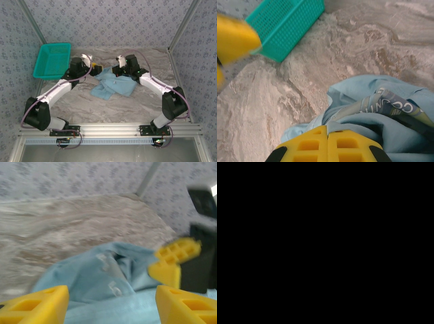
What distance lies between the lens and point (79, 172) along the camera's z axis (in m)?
0.47

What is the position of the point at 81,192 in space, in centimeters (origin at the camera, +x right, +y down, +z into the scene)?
(-12.0, -21.0, 54.8)

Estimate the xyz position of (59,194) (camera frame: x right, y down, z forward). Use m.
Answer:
(-0.187, -0.183, 0.489)

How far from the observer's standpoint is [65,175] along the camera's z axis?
44.9 cm

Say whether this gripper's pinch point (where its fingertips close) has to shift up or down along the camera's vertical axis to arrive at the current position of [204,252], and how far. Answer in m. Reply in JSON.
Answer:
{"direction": "up", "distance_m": 0.026}

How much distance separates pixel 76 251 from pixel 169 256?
0.27 meters

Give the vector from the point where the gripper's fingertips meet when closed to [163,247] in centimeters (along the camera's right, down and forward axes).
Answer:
(7.0, -3.0, 8.5)

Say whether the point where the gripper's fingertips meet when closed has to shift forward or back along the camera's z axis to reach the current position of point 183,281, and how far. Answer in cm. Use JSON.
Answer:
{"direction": "forward", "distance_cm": 5.0}

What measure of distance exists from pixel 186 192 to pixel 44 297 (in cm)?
74.5

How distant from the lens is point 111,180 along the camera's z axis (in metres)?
0.60

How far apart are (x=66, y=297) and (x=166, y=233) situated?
609mm

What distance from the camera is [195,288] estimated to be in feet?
0.48

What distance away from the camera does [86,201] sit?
537 mm

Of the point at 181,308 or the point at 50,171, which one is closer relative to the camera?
the point at 181,308

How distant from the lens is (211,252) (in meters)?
0.13

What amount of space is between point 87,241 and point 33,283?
0.607ft

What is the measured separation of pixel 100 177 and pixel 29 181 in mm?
271

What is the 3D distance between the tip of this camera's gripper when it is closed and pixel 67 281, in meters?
0.19

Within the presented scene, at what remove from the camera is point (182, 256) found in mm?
150

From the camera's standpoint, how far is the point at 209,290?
154mm

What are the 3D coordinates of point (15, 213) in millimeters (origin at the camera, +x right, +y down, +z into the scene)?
(-268, -83, 371)

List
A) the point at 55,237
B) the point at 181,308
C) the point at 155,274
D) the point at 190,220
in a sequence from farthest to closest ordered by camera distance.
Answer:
the point at 190,220
the point at 55,237
the point at 155,274
the point at 181,308

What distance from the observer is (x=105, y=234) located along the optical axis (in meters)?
0.46

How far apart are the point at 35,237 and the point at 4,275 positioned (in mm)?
116

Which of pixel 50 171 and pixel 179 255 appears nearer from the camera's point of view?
pixel 179 255

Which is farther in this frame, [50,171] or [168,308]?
[50,171]

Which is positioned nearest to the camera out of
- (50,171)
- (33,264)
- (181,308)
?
(181,308)
